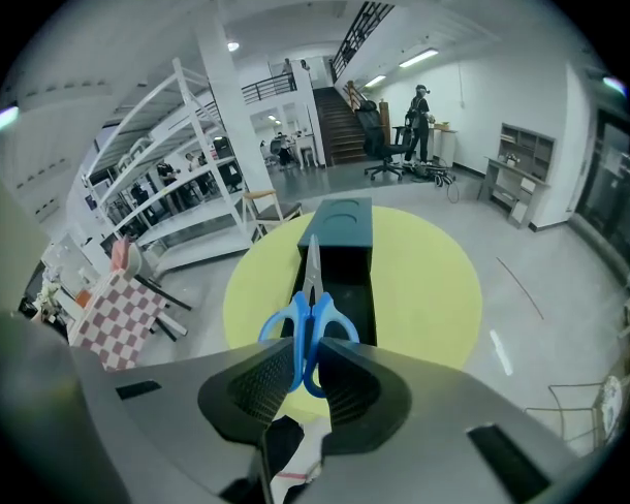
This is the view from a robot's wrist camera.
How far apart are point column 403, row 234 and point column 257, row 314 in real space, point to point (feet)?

Point column 257, row 314 lies at a distance from point column 403, row 234 of about 1.3 ft.

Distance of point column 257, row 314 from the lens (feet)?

Point column 257, row 314 appears at a camera distance of 0.9 ft.

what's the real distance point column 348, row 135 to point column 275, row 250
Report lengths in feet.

As the crow flies, point column 348, row 135 to point column 275, row 250 is 13.2 ft.

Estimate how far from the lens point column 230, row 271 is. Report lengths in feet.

In camera coordinates, point column 230, row 271 has a depth of 5.0 ft.

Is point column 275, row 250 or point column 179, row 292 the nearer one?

Of point column 275, row 250 and point column 179, row 292, the one in front from the camera's view is point column 275, row 250.

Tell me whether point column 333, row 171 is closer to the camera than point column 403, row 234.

nope

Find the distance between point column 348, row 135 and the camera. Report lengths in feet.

The depth of point column 348, row 135 is 10.6 ft.

